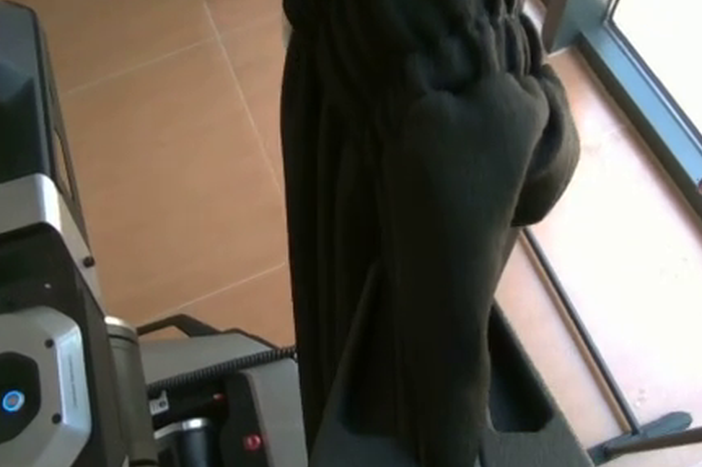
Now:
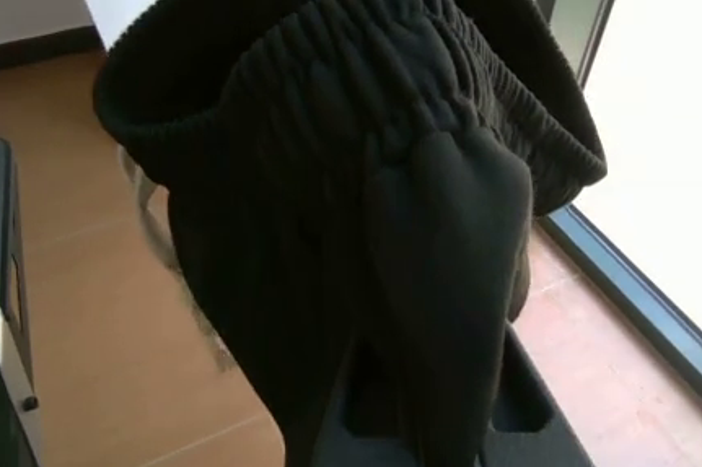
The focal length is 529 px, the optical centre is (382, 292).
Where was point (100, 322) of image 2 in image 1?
[148, 167]
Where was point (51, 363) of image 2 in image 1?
[109, 206]
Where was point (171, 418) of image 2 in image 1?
[220, 259]
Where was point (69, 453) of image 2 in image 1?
[132, 288]
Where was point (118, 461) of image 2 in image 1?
[176, 294]
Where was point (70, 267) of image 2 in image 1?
[115, 111]
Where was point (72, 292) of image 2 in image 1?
[120, 136]
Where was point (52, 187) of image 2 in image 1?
[87, 24]
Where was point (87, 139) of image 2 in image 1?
out of view
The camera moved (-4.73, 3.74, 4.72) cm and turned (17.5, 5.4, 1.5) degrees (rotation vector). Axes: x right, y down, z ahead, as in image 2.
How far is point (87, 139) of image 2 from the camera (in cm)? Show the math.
Match in image 1: out of view, so can't triangulate
Depth ~ 194.9 cm
